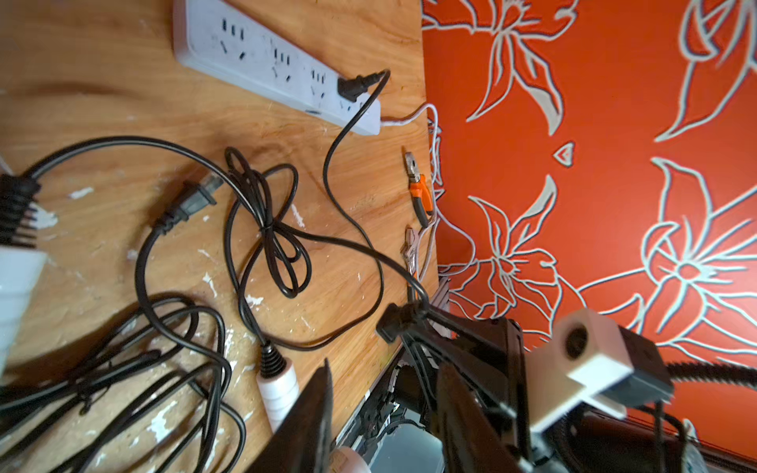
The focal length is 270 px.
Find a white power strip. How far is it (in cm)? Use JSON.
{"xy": [224, 45], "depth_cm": 19.5}
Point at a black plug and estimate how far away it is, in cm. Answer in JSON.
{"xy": [195, 198], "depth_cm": 18.8}
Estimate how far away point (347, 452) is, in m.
0.345
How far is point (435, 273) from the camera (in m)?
0.648
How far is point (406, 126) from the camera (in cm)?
48.7
